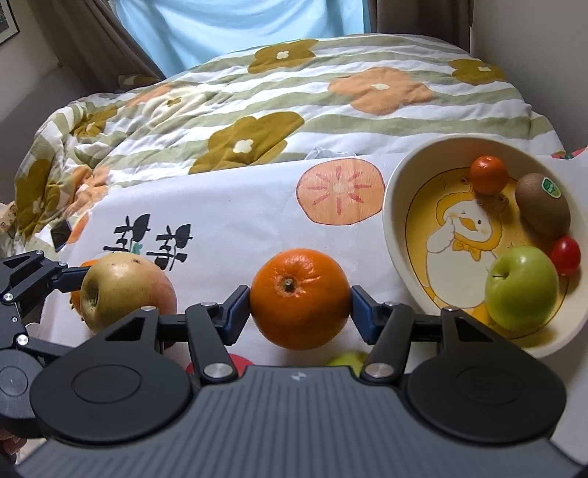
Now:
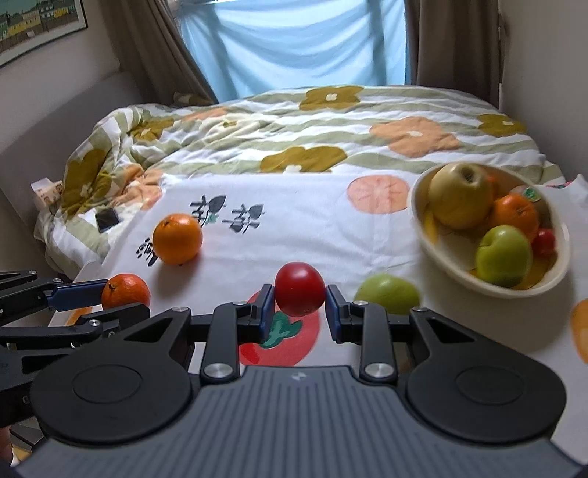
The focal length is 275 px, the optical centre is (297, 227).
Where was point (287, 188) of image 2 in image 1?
[221, 195]
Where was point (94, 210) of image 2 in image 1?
[48, 226]
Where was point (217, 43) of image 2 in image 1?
[156, 16]
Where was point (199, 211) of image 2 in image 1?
[123, 240]
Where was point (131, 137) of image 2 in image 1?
[74, 136]
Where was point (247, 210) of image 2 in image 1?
[173, 235]
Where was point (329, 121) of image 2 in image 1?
[282, 82]
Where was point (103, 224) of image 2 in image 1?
[61, 239]
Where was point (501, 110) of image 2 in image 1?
[474, 54]
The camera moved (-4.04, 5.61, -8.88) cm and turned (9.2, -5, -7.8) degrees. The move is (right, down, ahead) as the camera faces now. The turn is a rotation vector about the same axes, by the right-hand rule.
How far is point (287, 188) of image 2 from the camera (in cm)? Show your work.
In image 1: (221, 195)
Lens distortion: small
Corrected for the turn = (221, 195) rotated by (-9.2, 5, 7.8) degrees = (249, 231)
Shift in y = 231 - 188 = 43 px
Pixels from centre = 231 - 227 = 4 px
Depth = (focal length * move down - pixels from centre * move ahead) / shift = (275 * 5.61 - 4 * (-8.88)) / 43 = (1542.75 - (-35.52)) / 43 = 1578.27 / 43 = 36.7 cm
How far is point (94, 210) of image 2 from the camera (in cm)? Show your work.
In image 1: (48, 226)
Lens distortion: too large to triangulate
Depth by eye ≈ 80.0 cm
